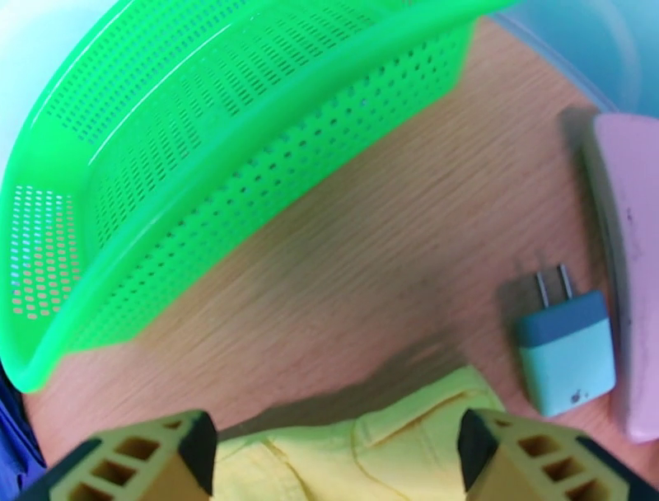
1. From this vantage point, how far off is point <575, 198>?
about 5.7 inches
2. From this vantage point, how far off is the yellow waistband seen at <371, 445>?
about 4.9 inches
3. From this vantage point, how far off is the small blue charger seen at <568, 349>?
about 4.3 inches
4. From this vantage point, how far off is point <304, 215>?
about 7.3 inches
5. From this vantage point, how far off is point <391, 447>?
about 4.8 inches
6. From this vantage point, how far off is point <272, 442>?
about 5.9 inches
